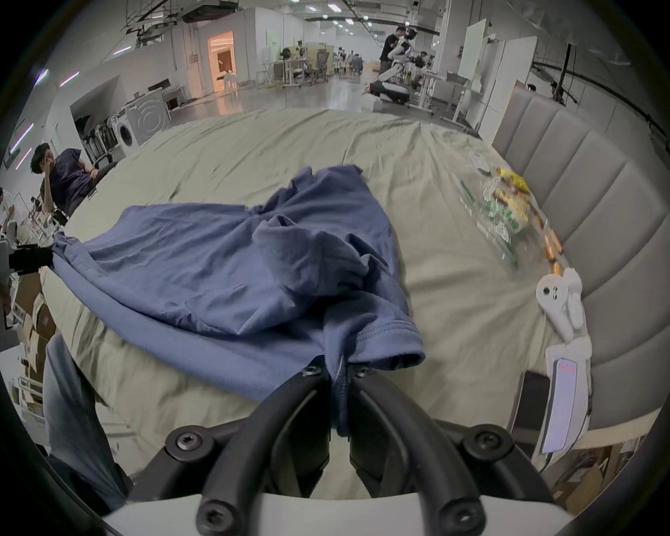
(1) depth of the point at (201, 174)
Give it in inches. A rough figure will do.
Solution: About 16 in.
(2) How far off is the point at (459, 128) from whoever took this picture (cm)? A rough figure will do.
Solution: About 239 cm.
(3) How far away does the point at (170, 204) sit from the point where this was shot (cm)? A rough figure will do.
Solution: About 32 cm.
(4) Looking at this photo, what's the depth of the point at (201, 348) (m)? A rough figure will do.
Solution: About 0.19 m.
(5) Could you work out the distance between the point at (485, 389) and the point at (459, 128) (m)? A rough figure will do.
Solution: About 3.72 m.
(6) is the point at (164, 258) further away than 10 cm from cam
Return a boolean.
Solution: True
